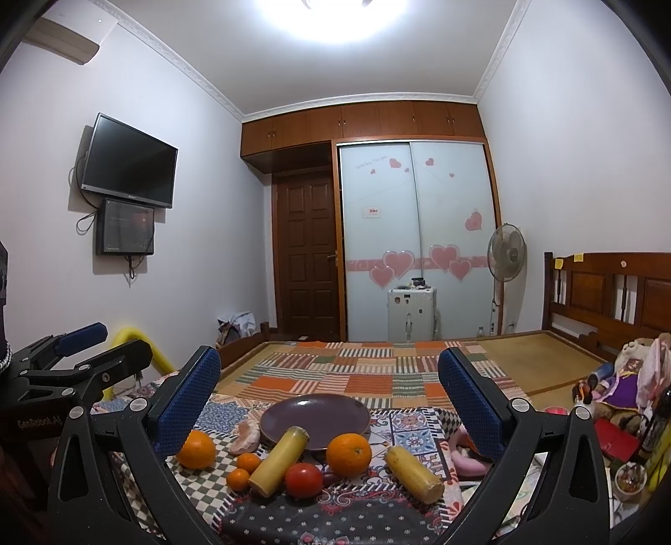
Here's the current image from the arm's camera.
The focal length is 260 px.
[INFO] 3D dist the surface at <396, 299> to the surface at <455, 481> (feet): 5.7
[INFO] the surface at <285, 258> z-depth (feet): 10.2
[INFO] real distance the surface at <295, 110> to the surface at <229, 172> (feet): 3.2
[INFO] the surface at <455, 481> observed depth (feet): 0.8
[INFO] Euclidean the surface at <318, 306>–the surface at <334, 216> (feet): 3.5
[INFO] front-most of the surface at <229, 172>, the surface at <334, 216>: surface at <229, 172>
